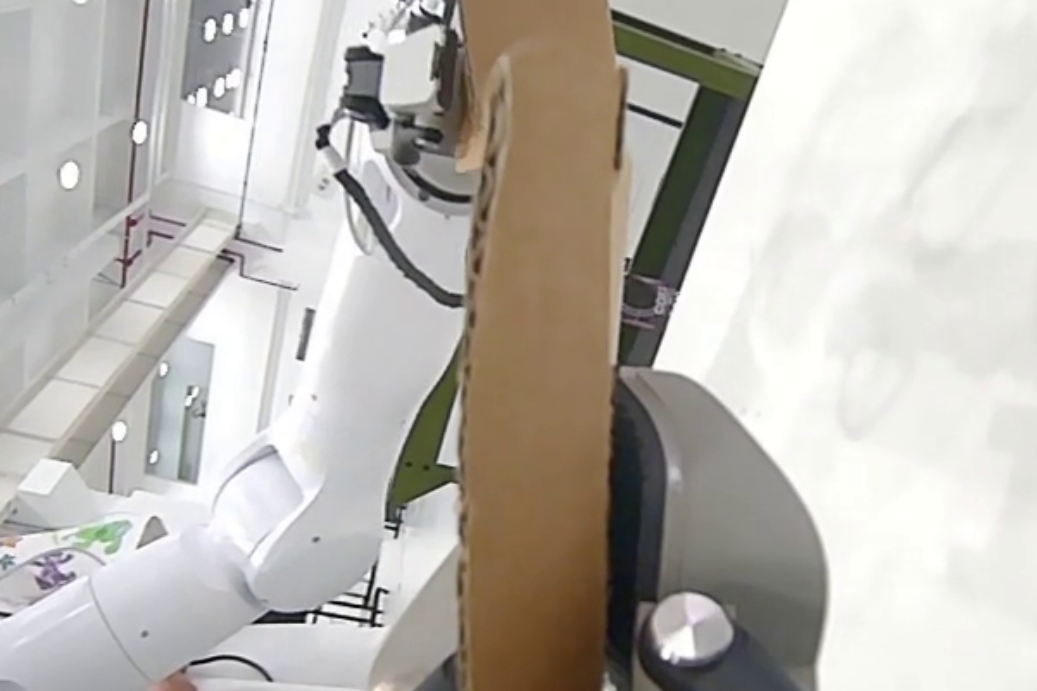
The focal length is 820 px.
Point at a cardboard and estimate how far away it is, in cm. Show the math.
Position in the image: (544, 555)
Edges: (468, 293), (618, 287)
Apparent span = √((618 - 468)² + (293 - 287)²) = 150 px
Physical span ≈ 1.6 cm
Depth = focal length × physical span / apparent span = 820 × 1.6 / 150 = 8.7 cm
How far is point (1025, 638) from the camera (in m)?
0.295
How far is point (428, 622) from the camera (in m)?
0.092
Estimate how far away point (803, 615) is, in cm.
9.6
